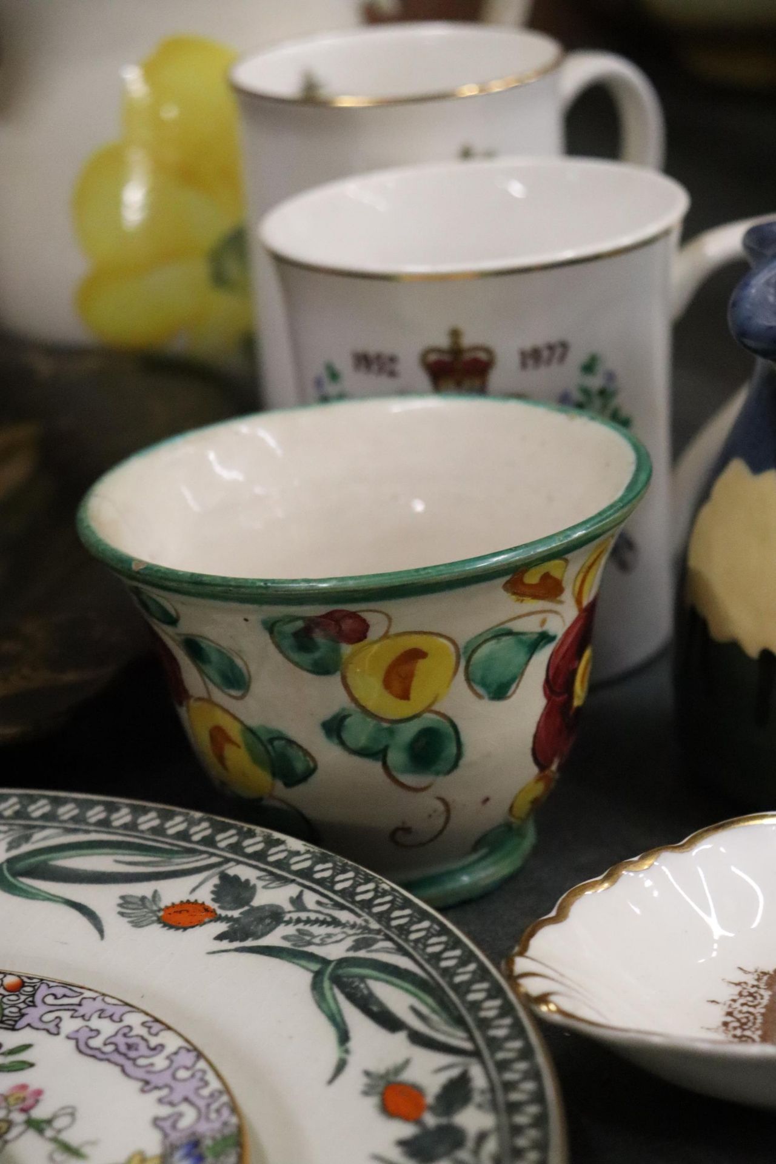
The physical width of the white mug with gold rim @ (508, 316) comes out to 3.3 inches.
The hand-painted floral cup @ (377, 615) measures 3.8 inches across.
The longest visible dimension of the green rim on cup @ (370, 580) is 3.6 inches.
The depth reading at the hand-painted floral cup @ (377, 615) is 14.1 inches.
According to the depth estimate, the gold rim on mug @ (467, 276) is 16.5 inches from the camera.
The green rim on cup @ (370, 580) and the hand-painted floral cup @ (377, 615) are 0.4 inches apart.
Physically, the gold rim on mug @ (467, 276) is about 3.2 inches in length.
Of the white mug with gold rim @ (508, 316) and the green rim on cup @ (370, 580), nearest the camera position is the green rim on cup.
